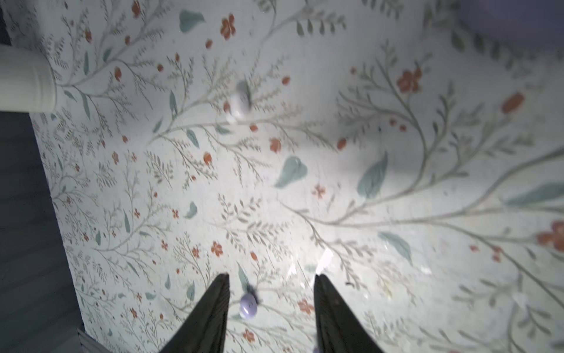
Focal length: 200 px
How far ahead of your fingertips is the flowered table cover seen at (384, 177), counting only the way the gripper faces? Answer in inches. Round it. Format: JSON
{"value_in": 2}

How far to the left or right of where the gripper is pointing is the flowered table cover seen at (384, 177)? Answer in inches. Round it. Format: JSON Positive means right.
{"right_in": 3}

Which one, up or down in the camera frame, makes the tool point straight at the flowered table cover seen at (384, 177)? Format: JSON
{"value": "up"}

